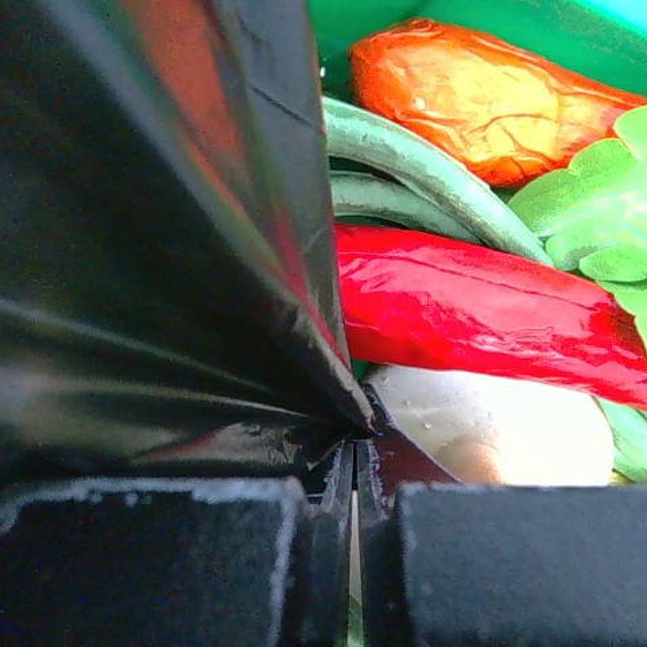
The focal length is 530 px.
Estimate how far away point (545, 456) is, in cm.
12.1
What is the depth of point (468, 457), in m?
0.119
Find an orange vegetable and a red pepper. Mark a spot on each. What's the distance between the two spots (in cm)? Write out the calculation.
Orange vegetable: pixel (511, 113), depth ≈ 12.6 cm
Red pepper: pixel (430, 302), depth ≈ 11.9 cm
Offset across the image ≈ 5.0 cm
Depth offset = 12.6 - 11.9 = 0.7 cm
Straight-line distance = sqrt(offset across the image^2 + depth offset^2) = sqrt(5.0^2 + 0.7^2) = 5.0 cm
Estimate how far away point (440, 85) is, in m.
0.120
